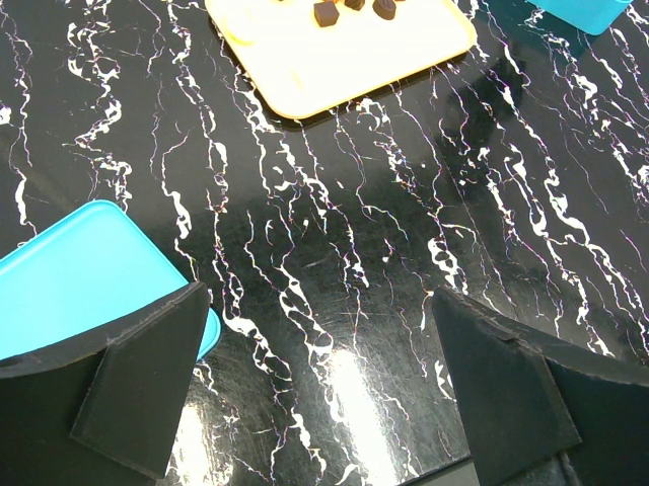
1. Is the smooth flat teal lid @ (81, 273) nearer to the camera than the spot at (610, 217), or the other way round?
smooth flat teal lid @ (81, 273)
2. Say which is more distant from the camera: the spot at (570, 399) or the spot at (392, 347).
spot at (392, 347)
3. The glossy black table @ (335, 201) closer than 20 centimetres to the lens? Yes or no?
no
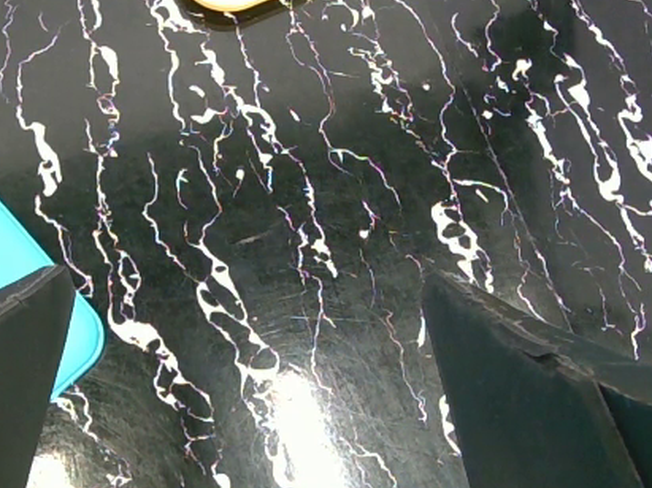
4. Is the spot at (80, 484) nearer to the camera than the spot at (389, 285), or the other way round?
spot at (80, 484)
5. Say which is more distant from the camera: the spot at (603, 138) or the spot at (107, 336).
spot at (603, 138)
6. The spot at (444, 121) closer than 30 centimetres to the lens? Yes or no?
no
